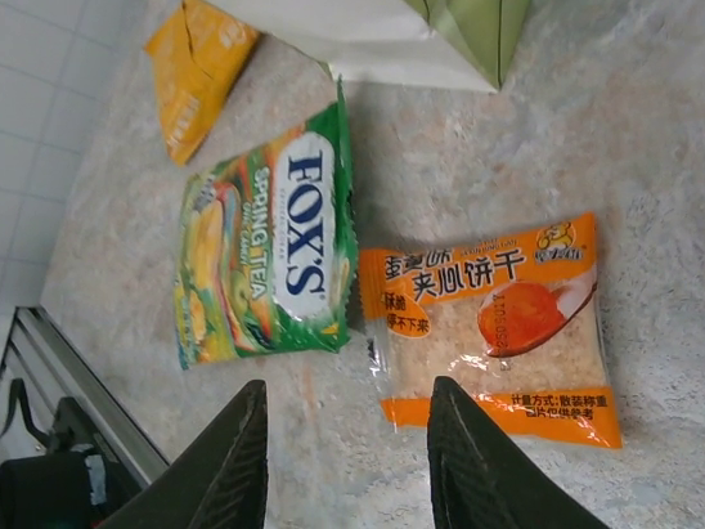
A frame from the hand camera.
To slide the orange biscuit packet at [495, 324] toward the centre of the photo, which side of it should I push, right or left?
right
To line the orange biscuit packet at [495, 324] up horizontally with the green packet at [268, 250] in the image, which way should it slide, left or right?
left
